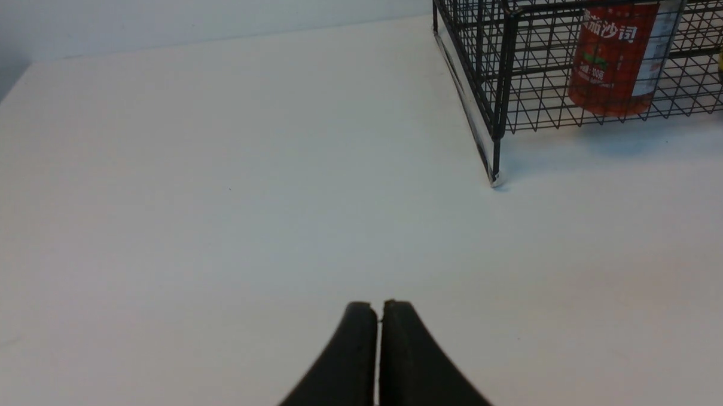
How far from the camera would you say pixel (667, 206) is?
358 millimeters
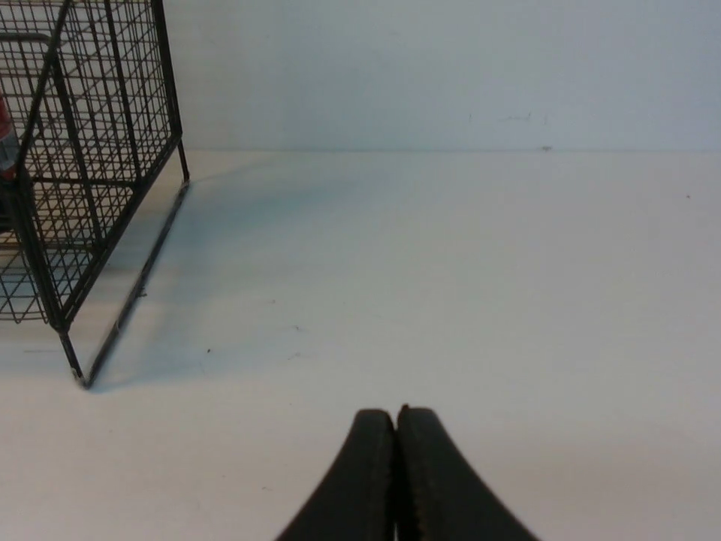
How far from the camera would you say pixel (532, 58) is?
525 millimeters
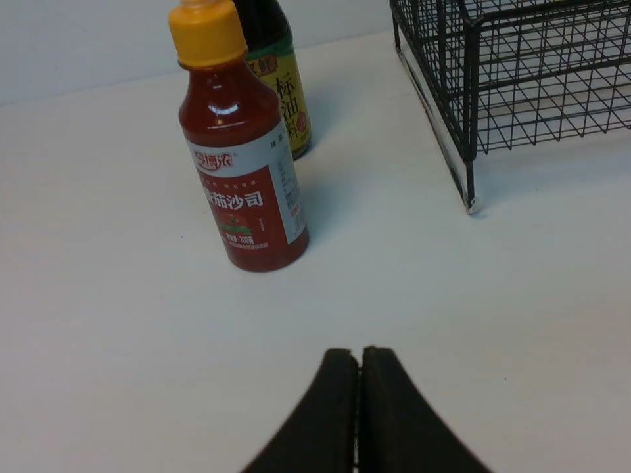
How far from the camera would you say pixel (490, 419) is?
273 millimeters
